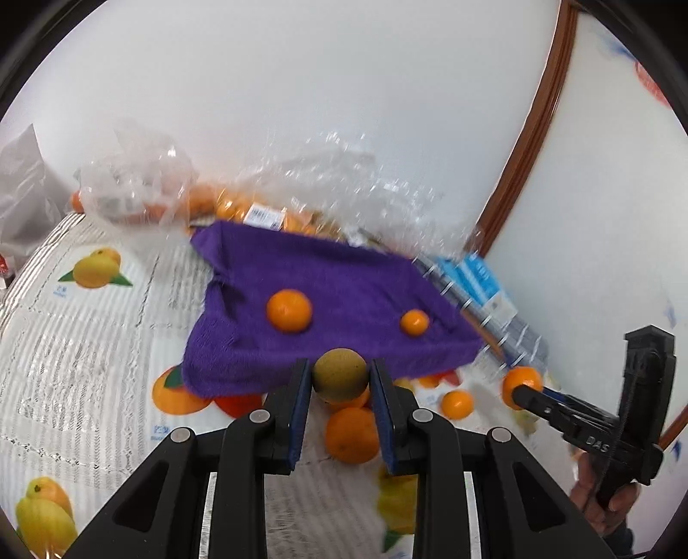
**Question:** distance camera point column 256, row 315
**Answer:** 23.9 centimeters from the camera.

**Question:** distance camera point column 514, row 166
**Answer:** 59.8 centimeters from the camera.

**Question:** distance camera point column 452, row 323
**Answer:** 35.7 centimeters from the camera.

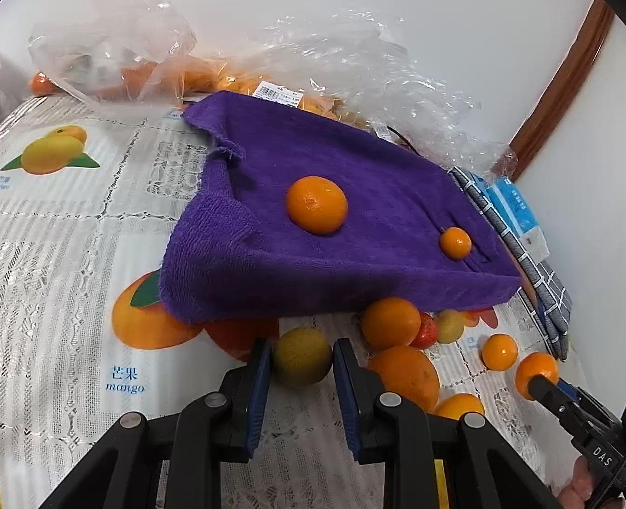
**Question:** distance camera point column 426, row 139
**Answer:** 46.5 centimeters from the camera.

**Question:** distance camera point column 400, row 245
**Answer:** 23.5 centimeters from the camera.

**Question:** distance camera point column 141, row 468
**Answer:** 4.5 centimeters from the camera.

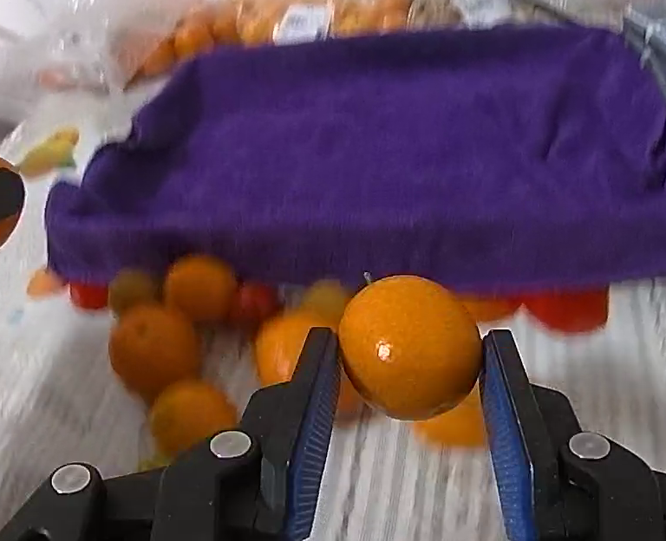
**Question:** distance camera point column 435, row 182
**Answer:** 28.0 centimeters from the camera.

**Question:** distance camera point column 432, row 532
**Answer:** 16.4 centimeters from the camera.

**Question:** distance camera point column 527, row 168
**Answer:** 27.1 centimeters from the camera.

